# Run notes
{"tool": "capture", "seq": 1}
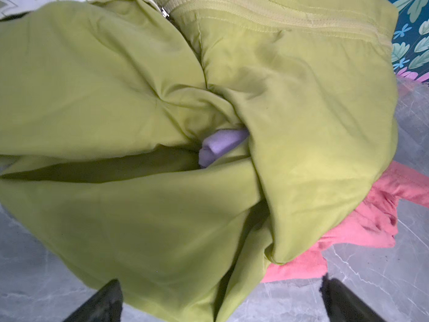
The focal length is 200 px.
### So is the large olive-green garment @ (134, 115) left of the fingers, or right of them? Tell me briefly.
Looks like left.

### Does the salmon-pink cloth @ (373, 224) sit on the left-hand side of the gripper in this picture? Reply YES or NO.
NO

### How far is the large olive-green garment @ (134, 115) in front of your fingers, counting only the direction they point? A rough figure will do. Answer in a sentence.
That'd be 3 inches.

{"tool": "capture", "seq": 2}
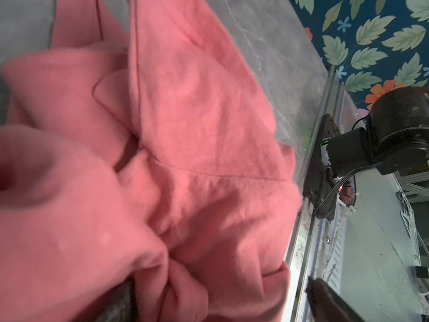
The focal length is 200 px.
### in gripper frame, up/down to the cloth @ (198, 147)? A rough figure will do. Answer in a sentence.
I'd say 2 inches up.

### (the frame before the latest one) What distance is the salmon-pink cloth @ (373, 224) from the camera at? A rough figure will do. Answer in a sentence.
Its depth is about 9 inches.

